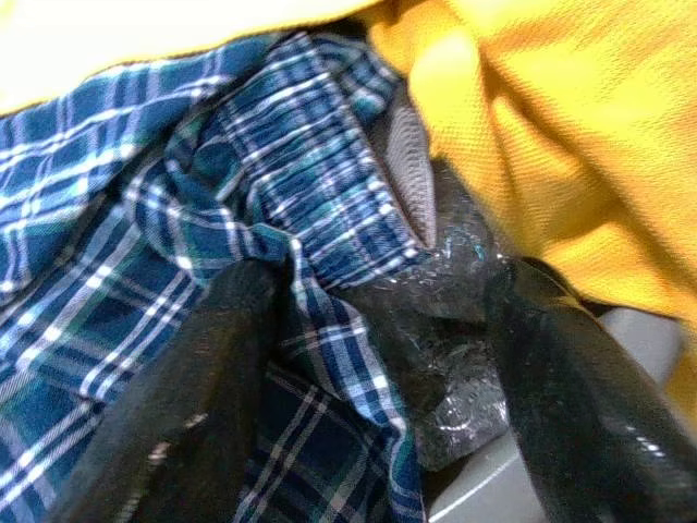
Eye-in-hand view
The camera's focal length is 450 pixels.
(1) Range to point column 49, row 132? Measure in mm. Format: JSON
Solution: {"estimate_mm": 92}
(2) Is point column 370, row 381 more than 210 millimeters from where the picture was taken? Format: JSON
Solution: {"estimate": false}
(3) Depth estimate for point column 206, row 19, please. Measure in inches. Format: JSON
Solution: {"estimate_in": 3.3}
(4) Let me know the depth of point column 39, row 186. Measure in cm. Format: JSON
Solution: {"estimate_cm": 9.3}
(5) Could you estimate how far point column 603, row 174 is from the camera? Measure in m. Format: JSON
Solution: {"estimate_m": 0.078}
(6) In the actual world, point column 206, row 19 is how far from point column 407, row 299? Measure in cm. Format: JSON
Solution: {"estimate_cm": 7.4}
